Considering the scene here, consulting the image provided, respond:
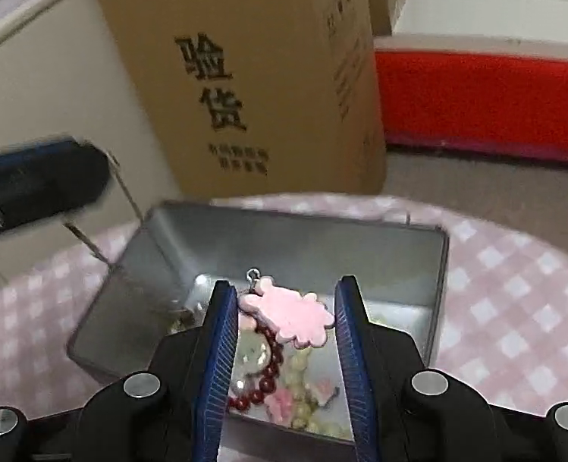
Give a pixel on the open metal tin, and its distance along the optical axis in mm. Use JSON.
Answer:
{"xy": [290, 230], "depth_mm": 216}

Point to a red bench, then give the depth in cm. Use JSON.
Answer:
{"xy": [509, 90], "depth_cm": 102.8}

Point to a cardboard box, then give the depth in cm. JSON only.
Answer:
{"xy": [244, 36], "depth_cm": 77.0}

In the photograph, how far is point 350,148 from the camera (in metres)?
0.983

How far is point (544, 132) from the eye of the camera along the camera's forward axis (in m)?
1.072

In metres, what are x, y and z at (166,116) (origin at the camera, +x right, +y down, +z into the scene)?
(-0.269, -0.258, 1.023)

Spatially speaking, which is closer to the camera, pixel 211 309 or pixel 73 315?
pixel 211 309

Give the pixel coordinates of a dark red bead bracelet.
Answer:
(258, 394)

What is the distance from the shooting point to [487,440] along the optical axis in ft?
0.213

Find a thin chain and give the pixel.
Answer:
(98, 250)

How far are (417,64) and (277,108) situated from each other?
0.432m

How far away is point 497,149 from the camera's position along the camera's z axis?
118.4 cm

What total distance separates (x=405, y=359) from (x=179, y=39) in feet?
2.829

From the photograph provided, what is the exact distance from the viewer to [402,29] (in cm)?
109.7

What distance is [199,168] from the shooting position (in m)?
1.118

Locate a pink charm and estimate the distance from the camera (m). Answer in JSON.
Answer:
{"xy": [287, 312], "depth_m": 0.134}

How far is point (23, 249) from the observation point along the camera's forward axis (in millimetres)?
804

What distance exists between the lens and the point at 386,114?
1.230 m

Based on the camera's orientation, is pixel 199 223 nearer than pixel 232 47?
Yes

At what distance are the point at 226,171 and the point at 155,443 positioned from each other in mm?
1034

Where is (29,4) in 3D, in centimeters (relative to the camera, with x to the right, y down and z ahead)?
(-50.8, -43.7, 75.1)

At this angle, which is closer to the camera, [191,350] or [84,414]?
[84,414]

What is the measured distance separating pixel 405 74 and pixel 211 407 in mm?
1157
